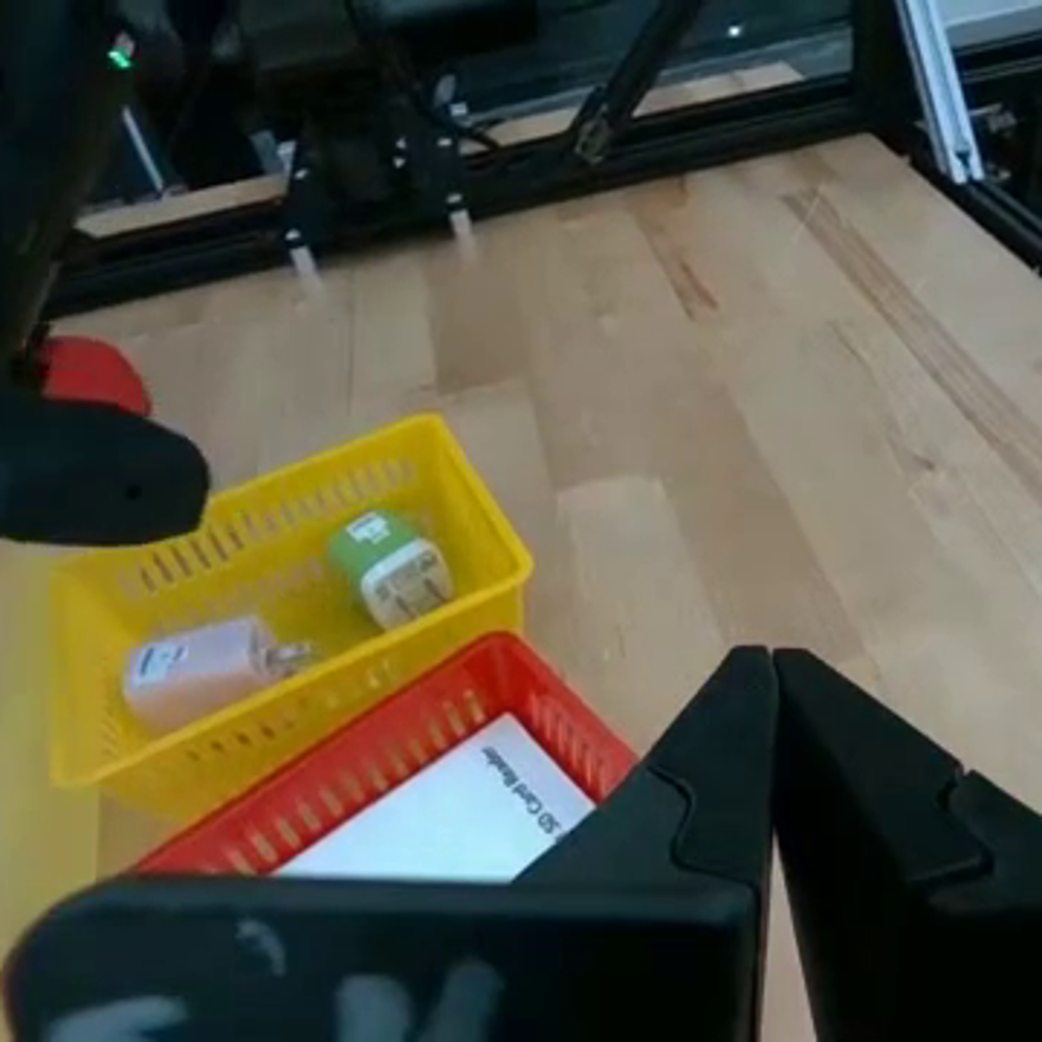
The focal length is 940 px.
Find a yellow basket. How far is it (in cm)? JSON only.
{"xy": [241, 568], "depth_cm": 36.7}
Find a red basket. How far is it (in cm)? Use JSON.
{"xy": [493, 681], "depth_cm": 28.8}
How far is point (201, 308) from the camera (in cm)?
59.3
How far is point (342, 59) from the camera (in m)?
0.55
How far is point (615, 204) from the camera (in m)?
0.63
